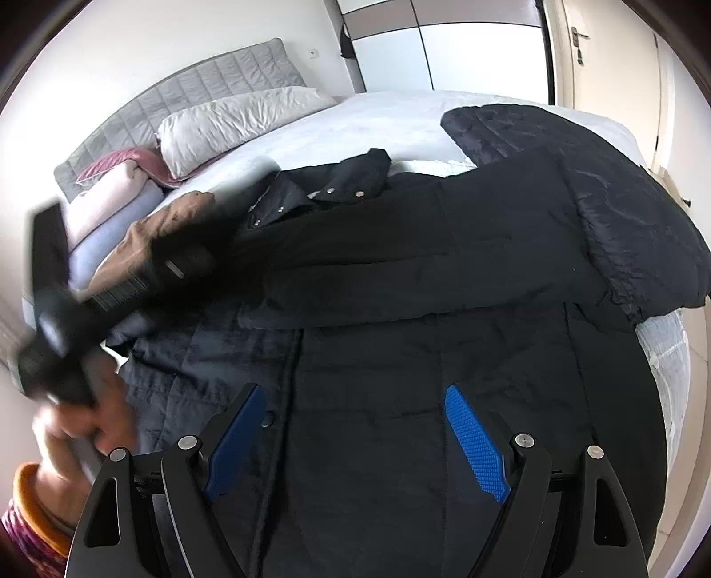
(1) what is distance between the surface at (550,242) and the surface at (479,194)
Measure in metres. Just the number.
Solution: 0.107
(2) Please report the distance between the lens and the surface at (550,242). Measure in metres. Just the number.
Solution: 0.175
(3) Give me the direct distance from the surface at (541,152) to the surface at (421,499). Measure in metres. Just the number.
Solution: 0.367
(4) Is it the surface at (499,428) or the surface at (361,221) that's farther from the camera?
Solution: surface at (361,221)
